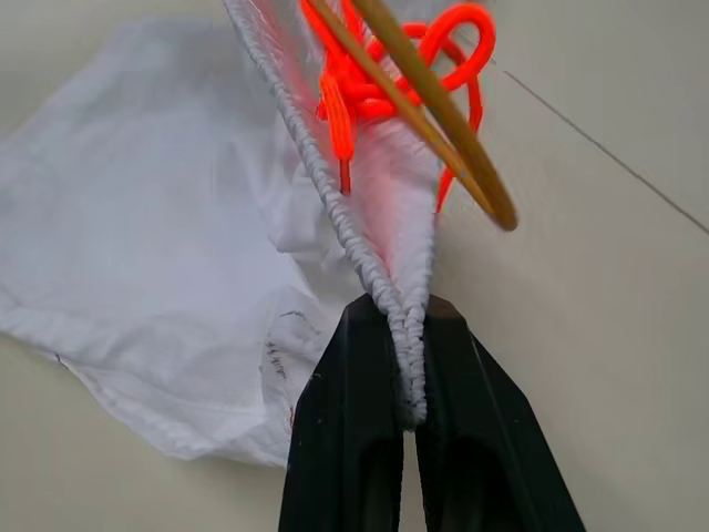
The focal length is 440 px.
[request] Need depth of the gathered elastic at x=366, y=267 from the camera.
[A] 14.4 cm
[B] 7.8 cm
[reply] B
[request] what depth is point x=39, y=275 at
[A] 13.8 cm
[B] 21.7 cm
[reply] B
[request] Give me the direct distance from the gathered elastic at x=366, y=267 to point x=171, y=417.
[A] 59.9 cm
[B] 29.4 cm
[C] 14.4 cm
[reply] C
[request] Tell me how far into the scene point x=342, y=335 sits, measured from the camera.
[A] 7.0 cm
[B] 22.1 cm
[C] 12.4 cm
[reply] A
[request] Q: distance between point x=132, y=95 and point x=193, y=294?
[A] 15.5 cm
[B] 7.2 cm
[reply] A
